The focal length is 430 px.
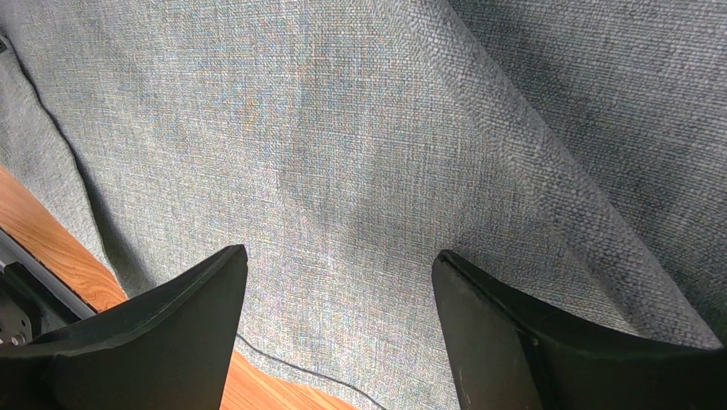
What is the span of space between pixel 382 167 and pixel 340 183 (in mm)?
20

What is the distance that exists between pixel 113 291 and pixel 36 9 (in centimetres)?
16.8

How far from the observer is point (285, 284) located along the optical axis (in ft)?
0.637

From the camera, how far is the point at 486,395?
0.101 metres

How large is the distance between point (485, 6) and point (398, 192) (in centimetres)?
6.4

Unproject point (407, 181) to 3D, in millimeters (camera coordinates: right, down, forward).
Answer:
(15, -8, 150)

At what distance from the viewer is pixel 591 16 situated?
113mm

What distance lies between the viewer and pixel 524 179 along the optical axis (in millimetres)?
122

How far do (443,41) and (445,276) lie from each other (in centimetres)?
7.1

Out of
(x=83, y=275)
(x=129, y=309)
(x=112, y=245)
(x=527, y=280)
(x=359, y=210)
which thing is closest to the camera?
(x=129, y=309)

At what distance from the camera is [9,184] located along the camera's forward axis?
0.962 feet

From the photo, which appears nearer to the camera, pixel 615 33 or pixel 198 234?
pixel 615 33

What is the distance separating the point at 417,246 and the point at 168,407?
9.7 cm

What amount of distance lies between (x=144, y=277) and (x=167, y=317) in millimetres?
188

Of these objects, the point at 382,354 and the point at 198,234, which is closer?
the point at 382,354

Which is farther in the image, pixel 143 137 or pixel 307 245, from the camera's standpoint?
pixel 143 137

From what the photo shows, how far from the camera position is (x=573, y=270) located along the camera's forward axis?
5.24 inches

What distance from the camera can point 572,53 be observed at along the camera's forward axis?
11.7 cm

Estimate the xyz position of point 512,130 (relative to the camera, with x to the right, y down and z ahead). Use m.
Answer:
(0.040, -0.020, 0.119)

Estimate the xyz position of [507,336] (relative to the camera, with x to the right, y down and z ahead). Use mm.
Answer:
(29, 26, 86)

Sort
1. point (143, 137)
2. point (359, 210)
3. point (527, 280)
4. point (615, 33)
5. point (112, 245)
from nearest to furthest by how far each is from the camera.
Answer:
1. point (615, 33)
2. point (527, 280)
3. point (359, 210)
4. point (143, 137)
5. point (112, 245)

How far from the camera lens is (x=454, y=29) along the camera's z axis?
0.119 meters

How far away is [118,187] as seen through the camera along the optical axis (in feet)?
0.763
